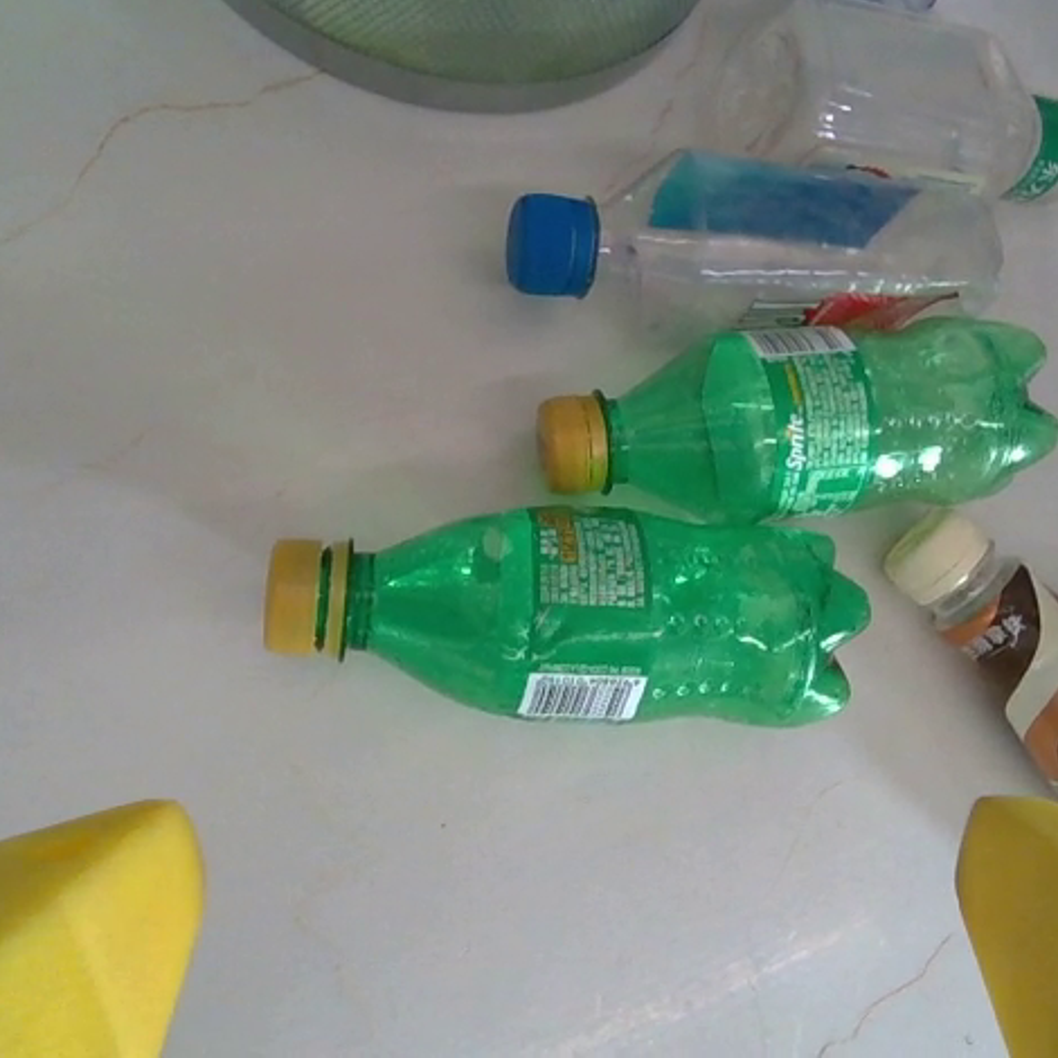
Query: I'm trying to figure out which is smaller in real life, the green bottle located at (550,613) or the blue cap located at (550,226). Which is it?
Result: The blue cap
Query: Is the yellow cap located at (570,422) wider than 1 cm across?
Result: Yes
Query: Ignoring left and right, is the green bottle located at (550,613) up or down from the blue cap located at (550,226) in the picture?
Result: Down
